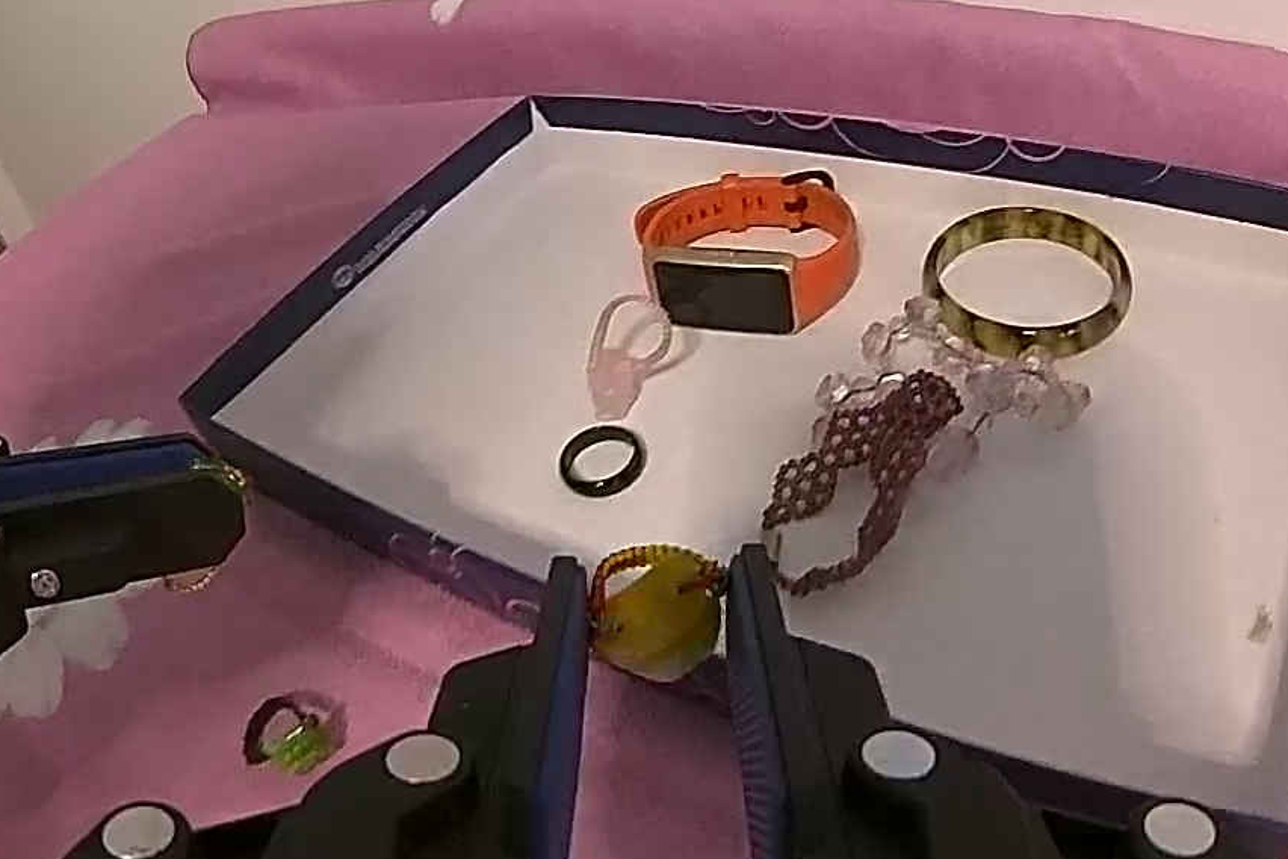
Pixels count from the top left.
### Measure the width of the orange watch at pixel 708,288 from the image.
2.4 inches.

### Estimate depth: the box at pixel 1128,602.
6.9 inches.

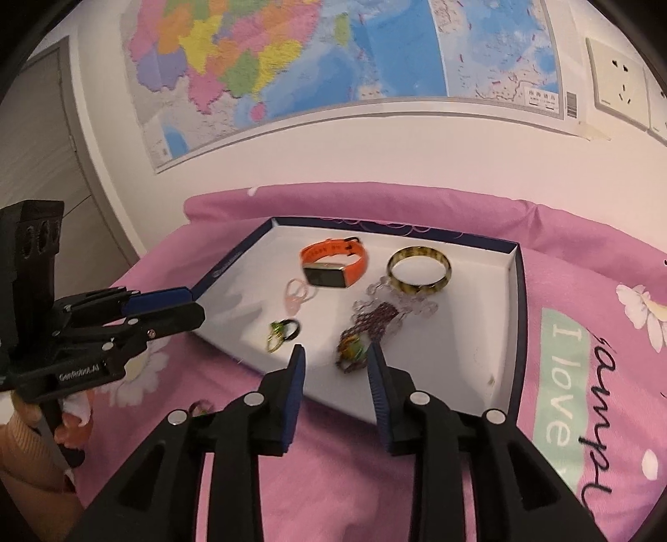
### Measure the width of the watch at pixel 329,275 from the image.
2.4 inches.

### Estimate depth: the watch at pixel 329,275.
9.1 inches.

